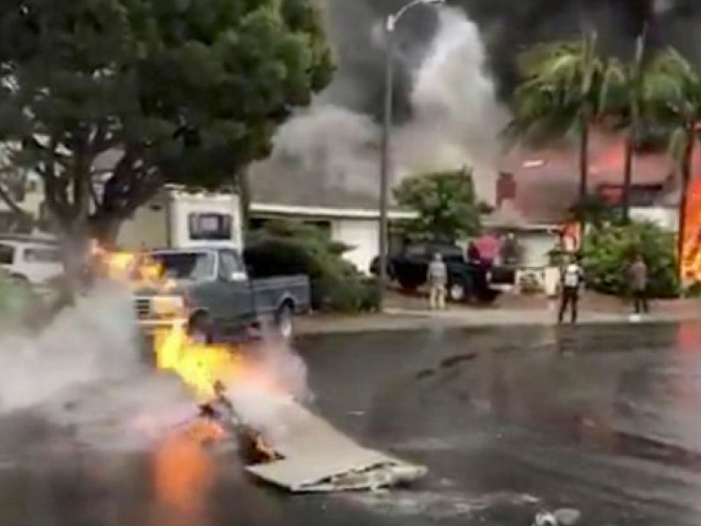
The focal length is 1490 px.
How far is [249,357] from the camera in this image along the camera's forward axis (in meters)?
21.7

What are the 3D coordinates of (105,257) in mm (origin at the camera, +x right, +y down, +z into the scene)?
(-4314, -95, 26356)

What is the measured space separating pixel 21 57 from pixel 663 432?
16.7 meters

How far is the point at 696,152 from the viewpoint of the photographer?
51.4 meters

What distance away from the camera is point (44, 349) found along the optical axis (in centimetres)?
1988

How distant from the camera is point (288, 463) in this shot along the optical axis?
11.0 m

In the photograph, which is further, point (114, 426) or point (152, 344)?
point (152, 344)

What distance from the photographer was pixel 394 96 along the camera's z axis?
63131 millimetres

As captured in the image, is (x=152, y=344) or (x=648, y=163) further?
(x=648, y=163)

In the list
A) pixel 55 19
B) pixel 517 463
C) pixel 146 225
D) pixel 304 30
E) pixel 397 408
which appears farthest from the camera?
pixel 146 225

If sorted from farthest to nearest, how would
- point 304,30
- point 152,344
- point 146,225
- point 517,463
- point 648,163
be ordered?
point 648,163 > point 146,225 > point 304,30 > point 152,344 > point 517,463

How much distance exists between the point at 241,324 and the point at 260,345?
17.7 inches

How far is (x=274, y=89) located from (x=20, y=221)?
7034 mm

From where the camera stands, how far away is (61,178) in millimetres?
30077

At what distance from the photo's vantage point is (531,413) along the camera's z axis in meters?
16.0

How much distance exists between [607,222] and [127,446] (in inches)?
1567

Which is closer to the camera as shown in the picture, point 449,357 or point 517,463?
point 517,463

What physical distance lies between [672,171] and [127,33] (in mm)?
33864

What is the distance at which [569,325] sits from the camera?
117 ft

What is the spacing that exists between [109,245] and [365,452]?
2001 cm

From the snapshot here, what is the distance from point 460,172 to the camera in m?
51.6

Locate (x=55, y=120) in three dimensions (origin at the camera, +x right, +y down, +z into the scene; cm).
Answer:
(-538, -259, 2740)

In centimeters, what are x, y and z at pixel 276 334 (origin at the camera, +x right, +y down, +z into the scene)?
(-129, 124, 2590)
